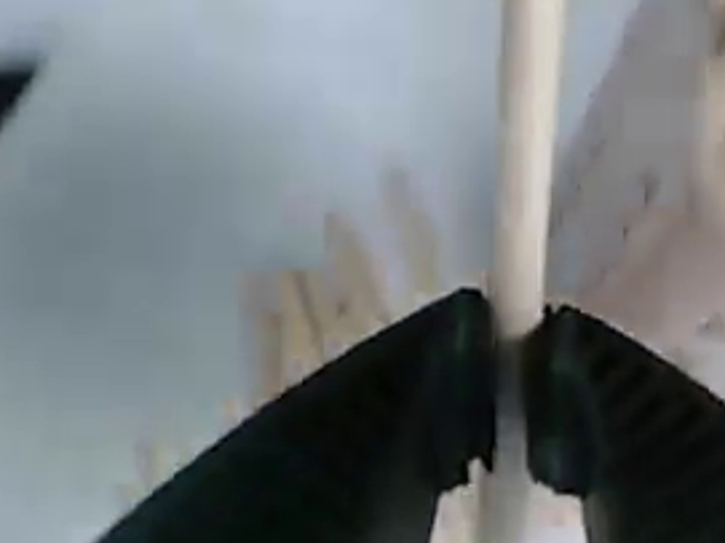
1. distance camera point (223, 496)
About 10.4 cm.
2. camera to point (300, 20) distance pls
About 33.4 cm.
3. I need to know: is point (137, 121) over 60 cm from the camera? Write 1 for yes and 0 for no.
0
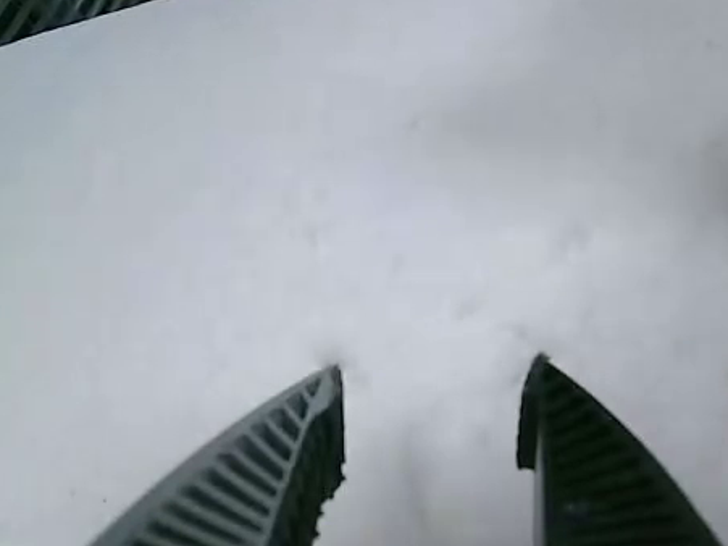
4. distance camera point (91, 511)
About 23.9 cm.
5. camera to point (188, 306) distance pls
About 27.4 cm.
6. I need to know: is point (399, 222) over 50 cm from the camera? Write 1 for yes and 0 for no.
0
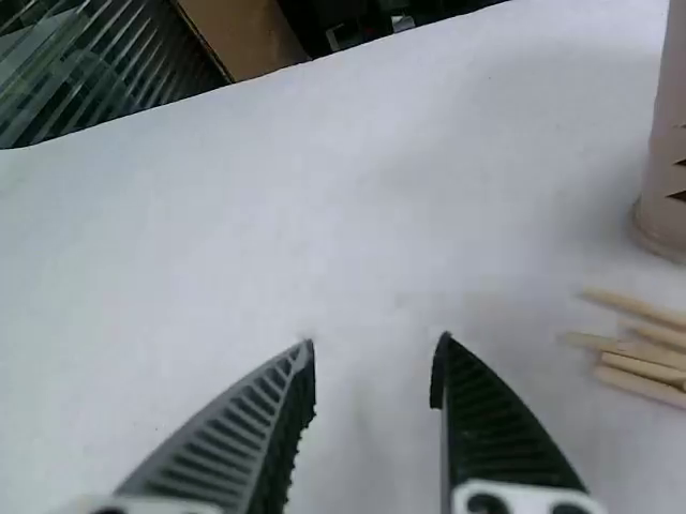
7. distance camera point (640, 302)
About 18.1 cm.
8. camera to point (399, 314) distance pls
About 21.9 cm.
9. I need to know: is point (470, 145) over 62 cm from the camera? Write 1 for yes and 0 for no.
0
